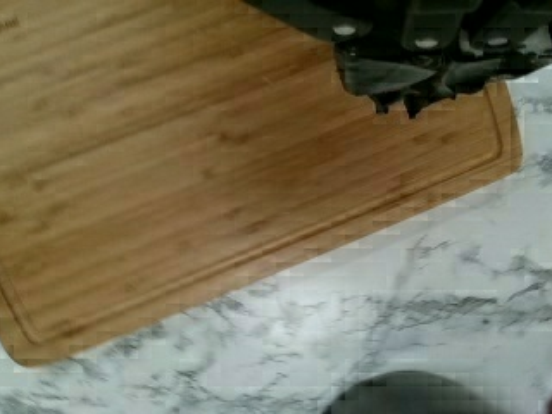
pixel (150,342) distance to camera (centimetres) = 40.1
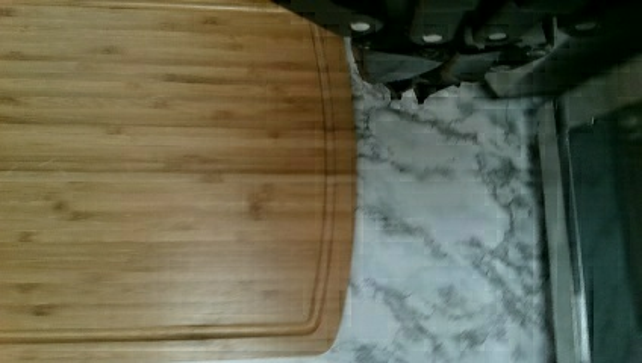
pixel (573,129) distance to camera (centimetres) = 36.5
